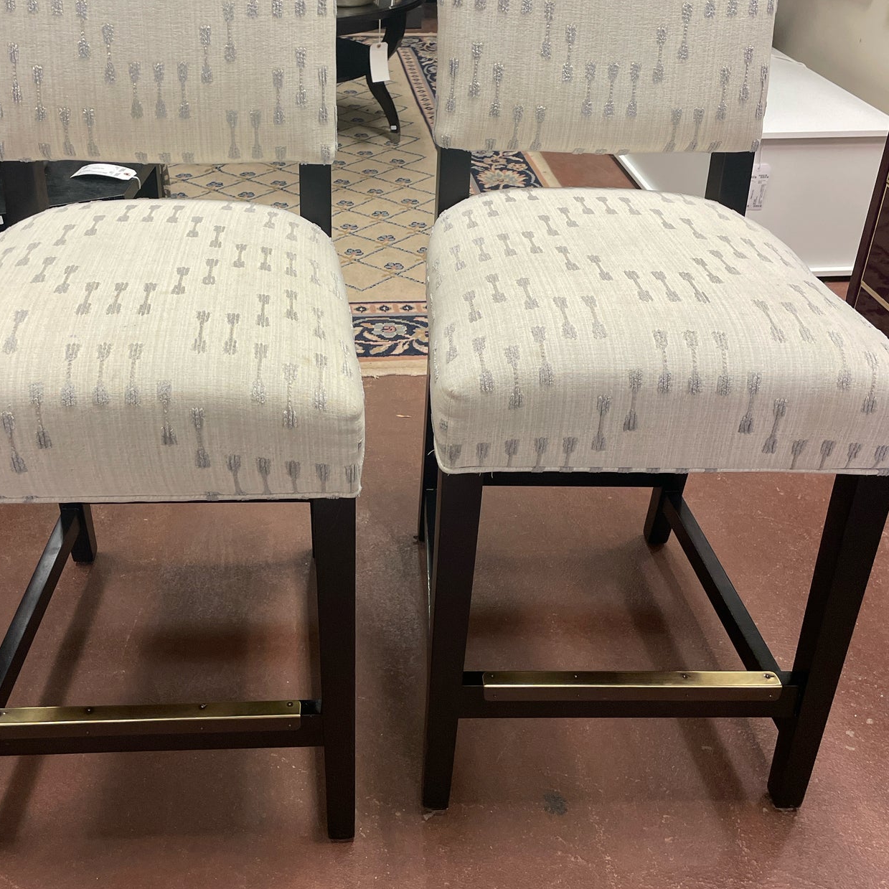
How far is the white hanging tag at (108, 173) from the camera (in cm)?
189.8
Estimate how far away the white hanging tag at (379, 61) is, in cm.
264.1
